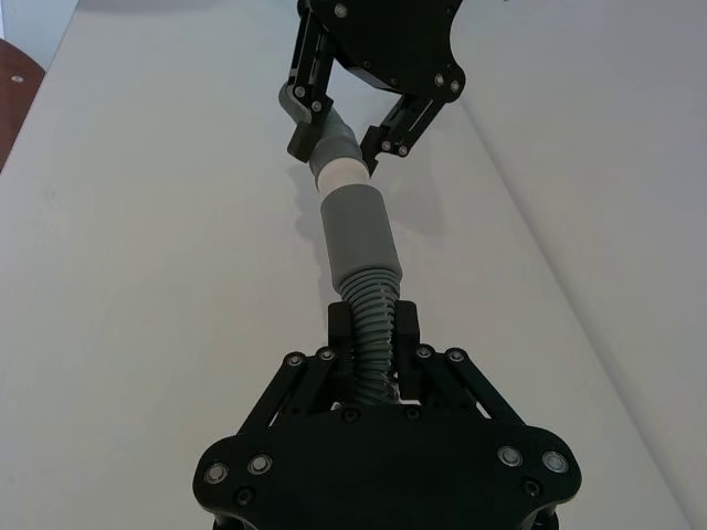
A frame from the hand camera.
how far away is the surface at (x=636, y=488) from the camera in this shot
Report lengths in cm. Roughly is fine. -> 33 cm
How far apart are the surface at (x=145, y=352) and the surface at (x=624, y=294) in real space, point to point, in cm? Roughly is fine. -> 46 cm
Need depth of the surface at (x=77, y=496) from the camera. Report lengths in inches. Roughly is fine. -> 8 in
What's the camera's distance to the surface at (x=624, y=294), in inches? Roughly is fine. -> 18 in
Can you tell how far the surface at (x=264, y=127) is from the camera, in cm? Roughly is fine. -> 46 cm
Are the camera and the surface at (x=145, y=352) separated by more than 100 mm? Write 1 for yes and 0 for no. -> 1
